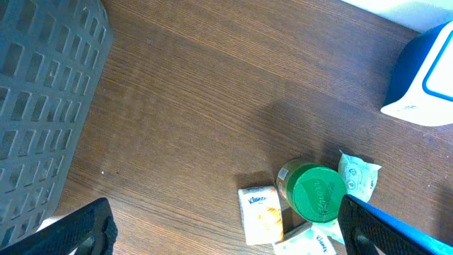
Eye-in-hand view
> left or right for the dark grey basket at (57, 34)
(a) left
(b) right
a
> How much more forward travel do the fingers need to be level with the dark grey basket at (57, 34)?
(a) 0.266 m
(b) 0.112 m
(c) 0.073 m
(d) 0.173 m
d
